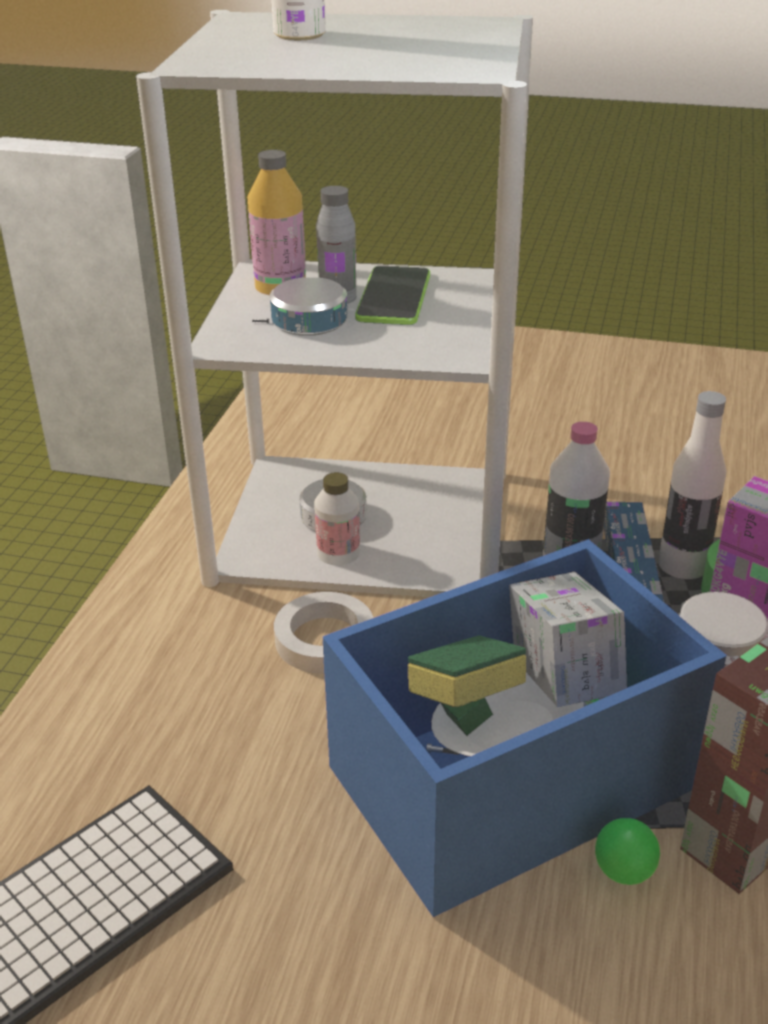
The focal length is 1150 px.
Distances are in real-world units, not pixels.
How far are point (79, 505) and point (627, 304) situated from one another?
1.76m

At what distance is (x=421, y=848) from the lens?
38.43 inches

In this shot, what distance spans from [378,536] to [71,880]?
1.913ft

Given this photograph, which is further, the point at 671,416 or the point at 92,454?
the point at 92,454

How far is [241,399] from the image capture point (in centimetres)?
176.0

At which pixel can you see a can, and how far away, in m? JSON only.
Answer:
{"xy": [308, 306], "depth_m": 1.241}

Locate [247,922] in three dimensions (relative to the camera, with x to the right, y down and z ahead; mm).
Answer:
(-118, 356, 1000)

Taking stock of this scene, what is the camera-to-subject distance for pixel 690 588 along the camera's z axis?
137.0 centimetres

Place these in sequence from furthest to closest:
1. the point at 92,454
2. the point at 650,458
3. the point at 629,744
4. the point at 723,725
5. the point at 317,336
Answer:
the point at 92,454 > the point at 650,458 > the point at 317,336 > the point at 629,744 > the point at 723,725

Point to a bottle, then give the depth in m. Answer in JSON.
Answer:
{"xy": [577, 492], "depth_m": 1.322}

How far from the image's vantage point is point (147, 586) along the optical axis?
1386mm

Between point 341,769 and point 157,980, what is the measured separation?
256 mm

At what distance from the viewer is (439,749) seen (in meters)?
1.15

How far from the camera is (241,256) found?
142.7 cm

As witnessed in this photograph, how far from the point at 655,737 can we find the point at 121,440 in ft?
6.01

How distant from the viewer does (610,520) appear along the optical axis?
1.42 metres

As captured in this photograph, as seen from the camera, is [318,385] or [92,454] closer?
[318,385]

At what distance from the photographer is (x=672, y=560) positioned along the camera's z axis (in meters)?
1.38

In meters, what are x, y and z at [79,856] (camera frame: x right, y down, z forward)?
(-0.274, 0.310, 1.039)
